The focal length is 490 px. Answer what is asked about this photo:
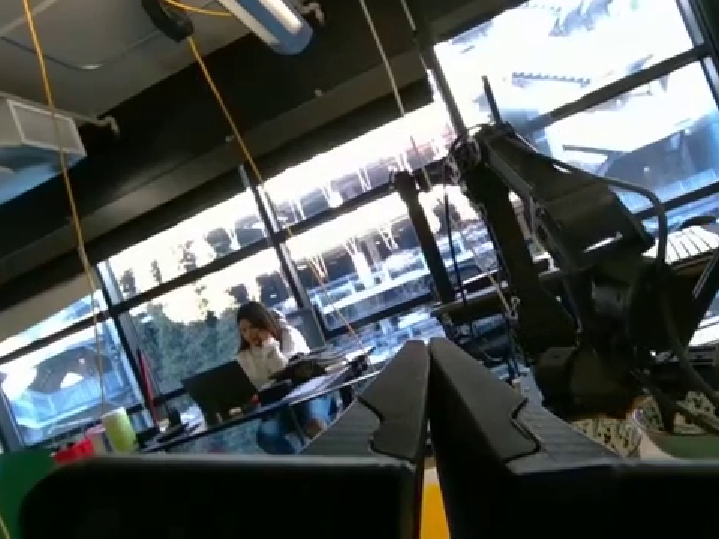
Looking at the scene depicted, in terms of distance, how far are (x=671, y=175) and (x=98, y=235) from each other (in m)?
3.936

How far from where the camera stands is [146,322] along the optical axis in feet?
12.405

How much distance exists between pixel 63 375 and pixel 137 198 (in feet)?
5.208

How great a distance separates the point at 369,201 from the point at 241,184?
3.060 ft

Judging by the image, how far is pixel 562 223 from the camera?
17.85 inches

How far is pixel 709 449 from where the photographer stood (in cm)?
43.4

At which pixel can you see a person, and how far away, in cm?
(261,348), 290.7 cm

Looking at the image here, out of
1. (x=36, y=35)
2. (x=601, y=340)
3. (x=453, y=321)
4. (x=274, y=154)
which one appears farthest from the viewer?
(x=274, y=154)

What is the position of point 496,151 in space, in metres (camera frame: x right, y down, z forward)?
(0.165, -0.142, 0.577)

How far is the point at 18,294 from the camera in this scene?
12.856 feet

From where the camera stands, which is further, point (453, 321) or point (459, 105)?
point (459, 105)

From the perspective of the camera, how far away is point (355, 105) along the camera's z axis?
3160 mm

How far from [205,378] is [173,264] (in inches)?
55.67

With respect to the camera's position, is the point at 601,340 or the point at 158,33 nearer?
the point at 601,340

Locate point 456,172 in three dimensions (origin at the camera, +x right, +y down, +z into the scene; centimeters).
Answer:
(13.4, -13.4, 66.6)

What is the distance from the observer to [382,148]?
3.274m

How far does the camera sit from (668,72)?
283.5 centimetres

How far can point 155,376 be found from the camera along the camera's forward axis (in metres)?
3.771
